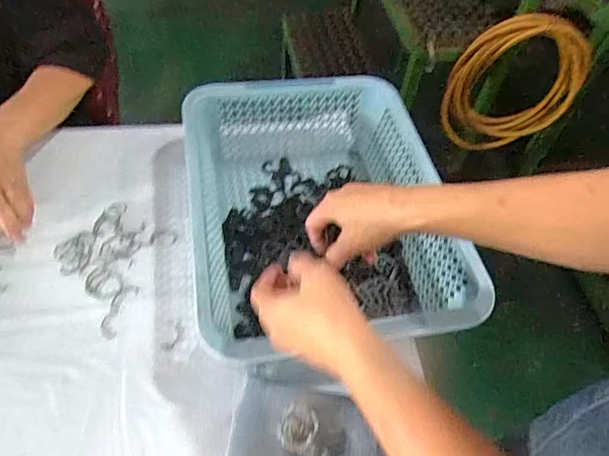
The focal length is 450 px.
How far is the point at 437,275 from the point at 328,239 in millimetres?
170

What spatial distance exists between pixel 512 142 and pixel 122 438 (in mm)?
1334

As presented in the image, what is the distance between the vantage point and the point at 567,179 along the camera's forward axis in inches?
13.00

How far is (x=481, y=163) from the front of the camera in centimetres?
144.2

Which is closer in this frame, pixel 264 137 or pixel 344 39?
pixel 264 137

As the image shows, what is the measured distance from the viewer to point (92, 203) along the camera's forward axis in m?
0.618

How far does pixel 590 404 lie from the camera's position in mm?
417

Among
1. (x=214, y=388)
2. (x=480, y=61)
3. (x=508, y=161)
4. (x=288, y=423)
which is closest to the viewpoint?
(x=288, y=423)

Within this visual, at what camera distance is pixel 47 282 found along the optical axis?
542 millimetres

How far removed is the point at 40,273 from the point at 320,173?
16.06 inches

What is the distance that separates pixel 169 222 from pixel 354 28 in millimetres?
1005

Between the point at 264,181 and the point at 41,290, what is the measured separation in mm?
320

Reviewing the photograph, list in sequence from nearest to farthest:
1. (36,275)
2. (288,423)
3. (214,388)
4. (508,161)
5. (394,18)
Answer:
(288,423)
(214,388)
(36,275)
(394,18)
(508,161)

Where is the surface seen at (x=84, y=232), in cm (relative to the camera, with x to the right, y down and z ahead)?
(-28.9, 0.7, 59.0)

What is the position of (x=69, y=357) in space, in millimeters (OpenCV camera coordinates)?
(-256, 141, 490)

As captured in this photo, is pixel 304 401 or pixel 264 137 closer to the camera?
pixel 304 401

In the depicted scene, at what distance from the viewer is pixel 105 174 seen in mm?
658

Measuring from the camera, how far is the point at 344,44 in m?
1.392

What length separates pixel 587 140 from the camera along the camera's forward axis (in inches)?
54.57

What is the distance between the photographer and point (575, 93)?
4.206ft

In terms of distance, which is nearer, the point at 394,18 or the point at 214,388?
the point at 214,388

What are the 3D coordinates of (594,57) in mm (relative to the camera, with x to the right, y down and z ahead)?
(801, -471, 1242)

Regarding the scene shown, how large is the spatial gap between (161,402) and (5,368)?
17.2 centimetres
